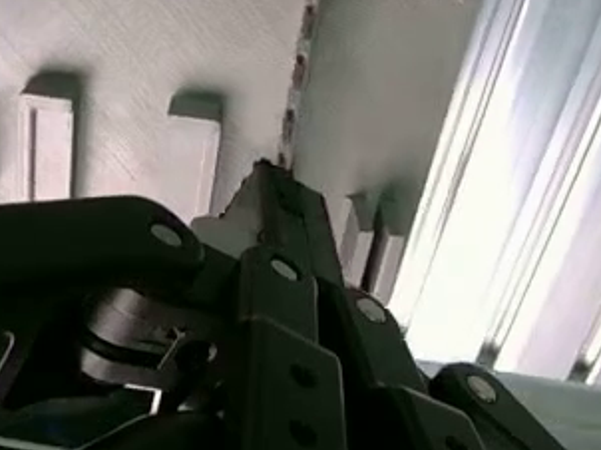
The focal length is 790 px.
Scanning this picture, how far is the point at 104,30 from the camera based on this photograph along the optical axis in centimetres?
24.5

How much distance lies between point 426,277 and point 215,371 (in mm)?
207

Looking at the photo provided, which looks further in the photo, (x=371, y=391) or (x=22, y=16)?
(x=22, y=16)

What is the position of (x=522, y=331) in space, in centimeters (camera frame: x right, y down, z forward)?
(8.7, 4.2, 31.8)

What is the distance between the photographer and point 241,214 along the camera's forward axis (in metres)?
0.160

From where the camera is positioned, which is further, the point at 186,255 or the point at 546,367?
the point at 546,367

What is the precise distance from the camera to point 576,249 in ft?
0.985

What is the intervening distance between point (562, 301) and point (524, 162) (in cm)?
6.3

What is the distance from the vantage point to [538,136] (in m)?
0.277

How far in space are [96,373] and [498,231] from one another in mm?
212

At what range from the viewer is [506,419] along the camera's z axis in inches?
4.77

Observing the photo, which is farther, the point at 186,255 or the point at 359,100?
the point at 359,100

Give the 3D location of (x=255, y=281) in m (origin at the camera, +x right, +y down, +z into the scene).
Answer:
(-0.007, 0.009, 0.122)

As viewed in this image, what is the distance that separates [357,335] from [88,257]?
1.75 inches

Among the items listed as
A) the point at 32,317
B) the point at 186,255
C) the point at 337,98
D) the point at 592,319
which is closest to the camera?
the point at 32,317

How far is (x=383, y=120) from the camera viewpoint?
26.6 centimetres

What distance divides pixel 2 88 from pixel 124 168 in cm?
4.7

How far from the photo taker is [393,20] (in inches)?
9.84

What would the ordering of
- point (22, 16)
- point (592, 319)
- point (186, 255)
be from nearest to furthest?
point (186, 255) < point (22, 16) < point (592, 319)

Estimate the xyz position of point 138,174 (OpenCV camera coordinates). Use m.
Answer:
(-0.056, -0.017, 0.269)

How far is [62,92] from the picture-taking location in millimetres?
246

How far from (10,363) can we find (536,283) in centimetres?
24.3

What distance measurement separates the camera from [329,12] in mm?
247
